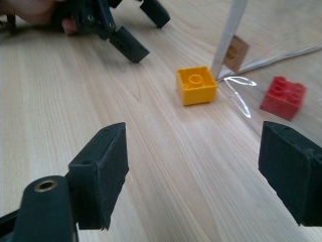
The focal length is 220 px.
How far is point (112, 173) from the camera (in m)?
0.077
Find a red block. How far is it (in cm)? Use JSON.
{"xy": [283, 97], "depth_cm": 19.8}
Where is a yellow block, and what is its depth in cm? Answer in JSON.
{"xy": [195, 85], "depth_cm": 20.5}
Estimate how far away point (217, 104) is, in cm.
21.6
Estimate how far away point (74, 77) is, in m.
0.238
